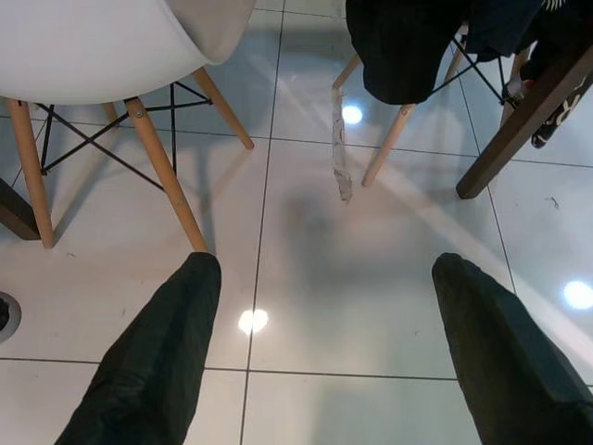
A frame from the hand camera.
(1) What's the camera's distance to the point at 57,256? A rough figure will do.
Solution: roughly 29 inches
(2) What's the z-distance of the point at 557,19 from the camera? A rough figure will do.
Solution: roughly 21 inches
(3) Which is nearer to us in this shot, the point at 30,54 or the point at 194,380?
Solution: the point at 194,380
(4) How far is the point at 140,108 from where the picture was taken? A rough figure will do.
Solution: roughly 20 inches
